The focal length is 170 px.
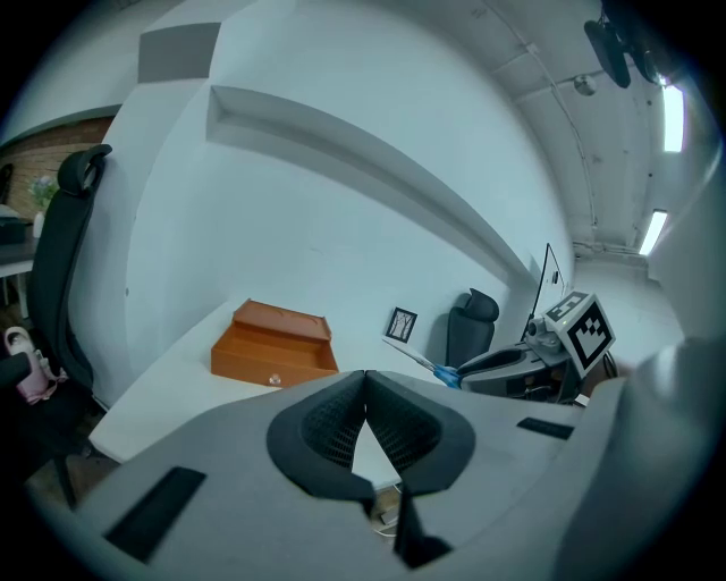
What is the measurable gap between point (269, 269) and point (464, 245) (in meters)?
1.103

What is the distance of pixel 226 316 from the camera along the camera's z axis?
0.483m

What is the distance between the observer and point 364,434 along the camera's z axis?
25.5 cm

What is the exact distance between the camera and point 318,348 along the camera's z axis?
0.450 meters

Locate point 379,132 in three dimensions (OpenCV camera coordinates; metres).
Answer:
(0.057, -0.599, 0.513)

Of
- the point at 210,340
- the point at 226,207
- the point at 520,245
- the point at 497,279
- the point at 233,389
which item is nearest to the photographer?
the point at 233,389

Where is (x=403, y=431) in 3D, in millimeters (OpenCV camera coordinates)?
(19, 71, 70)

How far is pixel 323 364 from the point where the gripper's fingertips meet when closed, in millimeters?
334

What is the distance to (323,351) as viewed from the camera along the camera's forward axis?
0.439 metres

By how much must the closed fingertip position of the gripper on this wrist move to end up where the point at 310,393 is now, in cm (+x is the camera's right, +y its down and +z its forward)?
(-3.5, -0.1, -3.3)

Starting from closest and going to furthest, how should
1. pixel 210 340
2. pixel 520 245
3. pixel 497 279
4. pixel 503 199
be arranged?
pixel 210 340
pixel 503 199
pixel 520 245
pixel 497 279

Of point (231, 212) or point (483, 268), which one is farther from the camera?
point (483, 268)

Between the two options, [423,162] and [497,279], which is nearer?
[423,162]

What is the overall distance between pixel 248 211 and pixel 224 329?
0.450m

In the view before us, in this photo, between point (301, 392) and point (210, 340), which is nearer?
point (301, 392)

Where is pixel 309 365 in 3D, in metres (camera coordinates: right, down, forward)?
(-0.139, 0.192, 0.398)

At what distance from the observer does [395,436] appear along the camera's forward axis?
0.075 metres

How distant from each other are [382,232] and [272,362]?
2.266 feet

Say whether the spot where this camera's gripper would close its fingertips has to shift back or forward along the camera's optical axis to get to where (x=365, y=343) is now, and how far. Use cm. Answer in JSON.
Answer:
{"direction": "forward", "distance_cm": 59.1}

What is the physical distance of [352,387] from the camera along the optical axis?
0.091m

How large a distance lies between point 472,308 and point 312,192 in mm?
1081

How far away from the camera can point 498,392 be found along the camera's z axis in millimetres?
150

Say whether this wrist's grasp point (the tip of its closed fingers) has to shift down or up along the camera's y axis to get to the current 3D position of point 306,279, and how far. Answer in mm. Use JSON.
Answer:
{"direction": "up", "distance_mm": 95}

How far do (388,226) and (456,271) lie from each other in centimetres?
55.1

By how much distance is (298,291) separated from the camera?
693 millimetres

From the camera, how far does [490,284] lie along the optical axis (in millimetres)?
1183

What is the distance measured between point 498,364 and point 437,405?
0.219 metres
